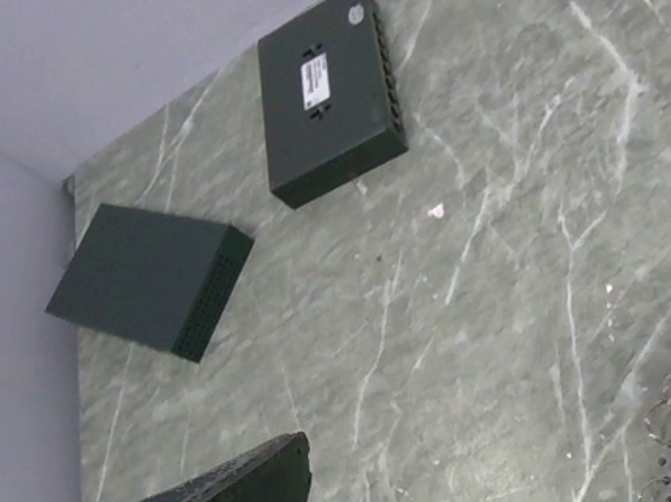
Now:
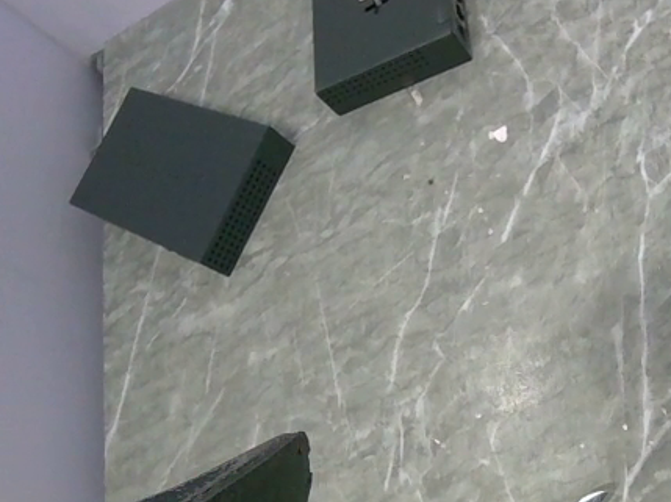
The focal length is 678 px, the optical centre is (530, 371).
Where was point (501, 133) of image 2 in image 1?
[438, 210]
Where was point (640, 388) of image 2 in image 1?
[579, 419]
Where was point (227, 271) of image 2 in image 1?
[197, 358]
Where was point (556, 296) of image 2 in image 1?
[497, 346]
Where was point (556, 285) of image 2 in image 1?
[496, 336]
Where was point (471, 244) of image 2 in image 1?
[419, 309]
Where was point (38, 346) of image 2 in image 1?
[16, 447]
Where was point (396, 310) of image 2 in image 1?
[355, 376]
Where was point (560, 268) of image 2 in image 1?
[499, 321]
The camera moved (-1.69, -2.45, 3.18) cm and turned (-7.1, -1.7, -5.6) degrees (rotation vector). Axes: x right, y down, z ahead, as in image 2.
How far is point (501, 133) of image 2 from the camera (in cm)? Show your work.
In image 1: (438, 210)
Lens distortion: small
With the camera's turn undone = (438, 210) rotated by (7.1, 1.7, 5.6) degrees = (476, 111)
Parallax in x = 476 - 501 = -25 px
Pixels from centre = 476 - 530 = -54 px
Depth = (focal length · move right - pixels from centre · move ahead) / parallax = (678 · (-1.69) - (-54) · 3.18) / (-25) = (-1145.82 - (-171.72)) / (-25) = -974.1 / (-25) = 39.0 cm
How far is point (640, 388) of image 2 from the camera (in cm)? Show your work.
In image 1: (579, 419)
Lens distortion: small
With the camera's turn undone = (579, 419) rotated by (7.1, 1.7, 5.6) degrees = (598, 341)
Parallax in y = 341 - 388 = -47 px
Pixels from centre = 341 - 371 = -30 px
Depth = (focal length · move down - pixels from centre · move ahead) / parallax = (678 · (-2.45) - (-30) · 3.18) / (-47) = (-1661.1 - (-95.4)) / (-47) = -1565.7 / (-47) = 33.3 cm
